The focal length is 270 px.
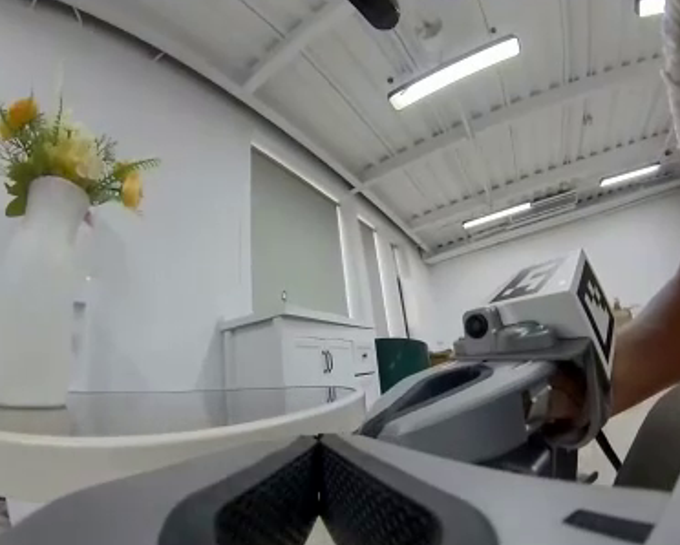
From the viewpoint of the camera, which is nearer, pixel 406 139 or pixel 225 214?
pixel 225 214

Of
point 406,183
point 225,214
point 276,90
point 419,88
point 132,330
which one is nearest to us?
point 132,330

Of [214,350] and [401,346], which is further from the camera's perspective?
[401,346]

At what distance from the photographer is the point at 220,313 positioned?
1568 millimetres

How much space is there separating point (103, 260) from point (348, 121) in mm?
2716

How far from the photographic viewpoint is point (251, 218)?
7.126ft

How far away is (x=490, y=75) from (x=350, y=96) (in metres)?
1.497

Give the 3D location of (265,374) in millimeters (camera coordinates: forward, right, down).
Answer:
(1281, -366, 507)

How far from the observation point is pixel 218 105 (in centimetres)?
207.0

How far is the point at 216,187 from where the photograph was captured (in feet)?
6.033

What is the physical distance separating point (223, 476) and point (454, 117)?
3.724 m

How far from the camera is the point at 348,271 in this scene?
3359 millimetres

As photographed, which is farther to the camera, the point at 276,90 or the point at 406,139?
the point at 406,139

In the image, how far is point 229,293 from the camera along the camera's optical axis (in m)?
1.678

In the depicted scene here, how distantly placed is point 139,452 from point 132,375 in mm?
1341

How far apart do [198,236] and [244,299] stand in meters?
0.505

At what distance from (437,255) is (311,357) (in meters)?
4.891

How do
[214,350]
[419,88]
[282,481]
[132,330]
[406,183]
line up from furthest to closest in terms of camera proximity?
[406,183], [419,88], [214,350], [132,330], [282,481]

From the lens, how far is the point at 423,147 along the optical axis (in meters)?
3.255

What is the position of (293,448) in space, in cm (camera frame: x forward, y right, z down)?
(8.9, -1.6, 6.5)

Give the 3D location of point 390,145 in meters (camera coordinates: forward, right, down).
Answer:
(3.294, 0.637, -1.587)

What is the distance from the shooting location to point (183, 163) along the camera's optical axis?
1.634m

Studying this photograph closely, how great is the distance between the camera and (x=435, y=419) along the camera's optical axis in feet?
0.346
